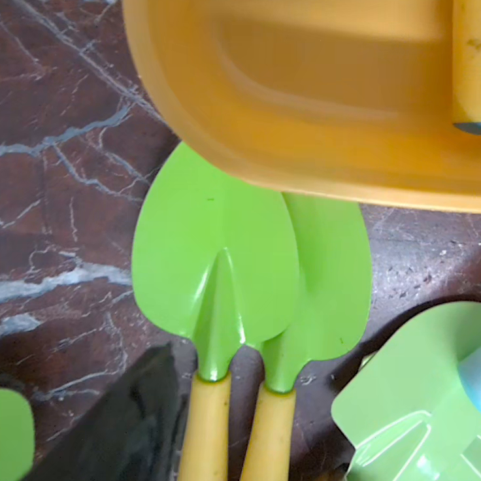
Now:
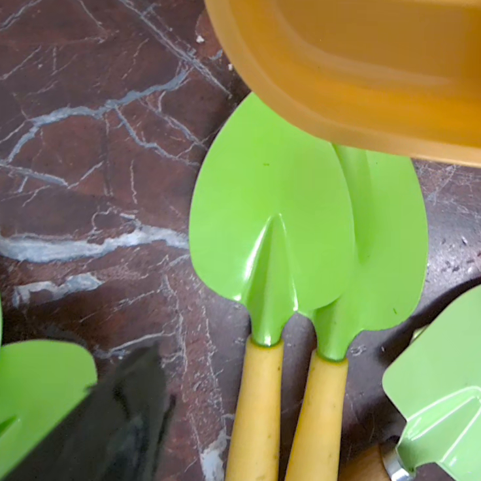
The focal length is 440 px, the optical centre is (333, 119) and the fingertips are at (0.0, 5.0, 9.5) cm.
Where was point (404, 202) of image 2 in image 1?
[348, 232]
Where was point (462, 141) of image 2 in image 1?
[394, 183]
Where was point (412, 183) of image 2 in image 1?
[355, 215]
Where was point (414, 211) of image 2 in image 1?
[358, 242]
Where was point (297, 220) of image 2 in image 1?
[241, 254]
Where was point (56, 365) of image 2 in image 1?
out of view
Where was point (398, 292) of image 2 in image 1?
[345, 321]
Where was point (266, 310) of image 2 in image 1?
[212, 344]
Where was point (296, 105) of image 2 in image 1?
[227, 153]
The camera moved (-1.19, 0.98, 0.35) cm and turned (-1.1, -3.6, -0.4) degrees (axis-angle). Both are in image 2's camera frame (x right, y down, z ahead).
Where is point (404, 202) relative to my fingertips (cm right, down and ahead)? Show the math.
Same point in image 1: (348, 232)
Lens distortion: small
With the camera's turn undone = (348, 232) rotated by (1.1, 3.6, 0.4) degrees = (375, 224)
Parallax in x = 375 − 404 = -29 px
Pixels from centre = 375 − 333 = 42 px
Depth = (focal length × move right − pixels from centre × move ahead) / parallax = (440 × (-1.19) − 42 × 0.35) / (-29) = (-523.6 − 14.7) / (-29) = -538.3 / (-29) = 18.6 cm
Right of the camera ≈ 3.0 cm
Down from the camera ≈ 3.3 cm
From the fingertips = (right, down, depth) − fingertips = (3.0, 3.3, 18.6) − (0.0, 5.0, 9.5) = (3.0, -1.7, 9.1) cm
Between the fingers? no
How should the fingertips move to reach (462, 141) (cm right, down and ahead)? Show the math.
Same point in image 1: (394, 183)
Lens distortion: small
With the camera's turn undone = (394, 183) rotated by (1.1, 3.6, 0.4) degrees = (422, 176)
Parallax in x = 422 − 462 = -40 px
Pixels from centre = 422 − 333 = 89 px
Depth = (focal length × move right − pixels from centre × move ahead) / parallax = (440 × (-1.19) − 89 × 0.35) / (-40) = (-523.6 − 31.15) / (-40) = -554.75 / (-40) = 13.9 cm
Right of the camera = (x − centre x) × depth / focal length = (462 − 333) × 13.9 / 440 = 4.1 cm
Down from the camera = (y − centre y) × depth / focal length = (141 − 119) × 13.9 / 440 = 0.7 cm
From the fingertips = (right, down, depth) − fingertips = (4.1, 0.7, 13.9) − (0.0, 5.0, 9.5) = (4.1, -4.3, 4.4) cm
Between the fingers? no
